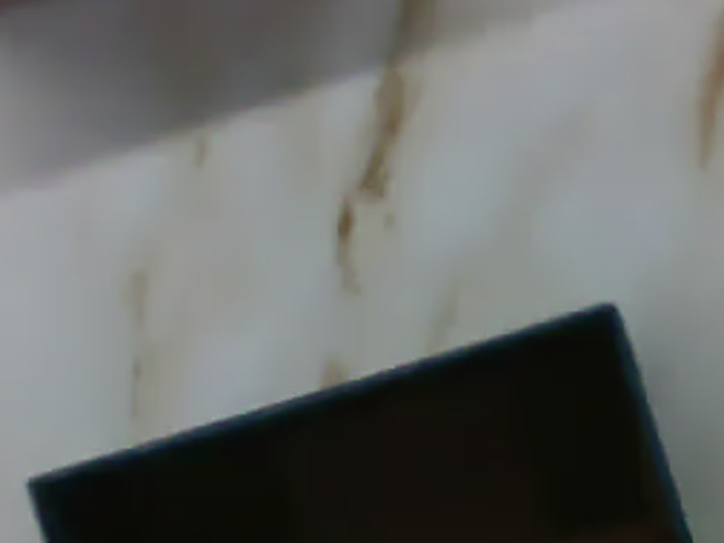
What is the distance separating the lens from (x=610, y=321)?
0.299 m

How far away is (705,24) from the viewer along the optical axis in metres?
0.370

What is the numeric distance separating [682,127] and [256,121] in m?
0.123

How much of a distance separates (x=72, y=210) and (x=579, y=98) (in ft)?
0.494

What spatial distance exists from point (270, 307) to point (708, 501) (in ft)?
0.450

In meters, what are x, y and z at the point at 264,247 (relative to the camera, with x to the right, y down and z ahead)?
(-0.028, -0.007, 0.377)

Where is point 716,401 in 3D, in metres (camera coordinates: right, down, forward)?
(0.101, 0.037, 0.363)

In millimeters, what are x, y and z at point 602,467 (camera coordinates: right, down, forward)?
(68, 55, 361)

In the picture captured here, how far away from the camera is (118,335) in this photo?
1.242 ft

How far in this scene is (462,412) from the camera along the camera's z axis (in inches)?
14.39

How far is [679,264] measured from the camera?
0.366 meters

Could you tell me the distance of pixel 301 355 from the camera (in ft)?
1.227

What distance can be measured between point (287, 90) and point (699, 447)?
15.7 centimetres

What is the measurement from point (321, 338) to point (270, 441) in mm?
33

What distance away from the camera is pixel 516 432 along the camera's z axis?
1.194 feet

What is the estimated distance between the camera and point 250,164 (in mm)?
379

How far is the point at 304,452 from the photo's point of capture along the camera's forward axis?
0.368 metres

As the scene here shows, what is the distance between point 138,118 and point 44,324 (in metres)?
0.066
